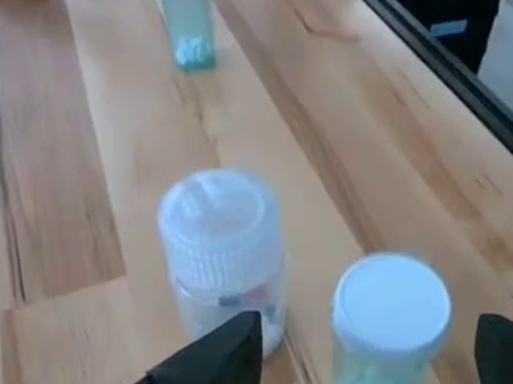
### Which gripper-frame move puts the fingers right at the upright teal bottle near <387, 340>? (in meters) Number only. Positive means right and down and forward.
0.002, 0.004, 0.005

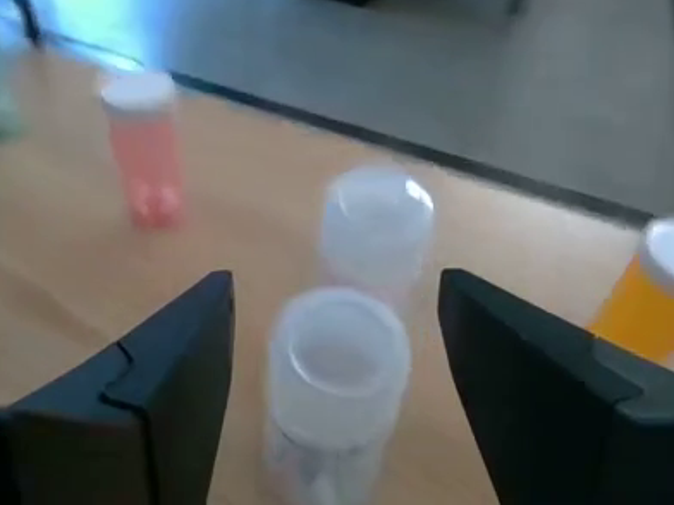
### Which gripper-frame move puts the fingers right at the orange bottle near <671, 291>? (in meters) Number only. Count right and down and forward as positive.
0.087, 0.017, 0.030

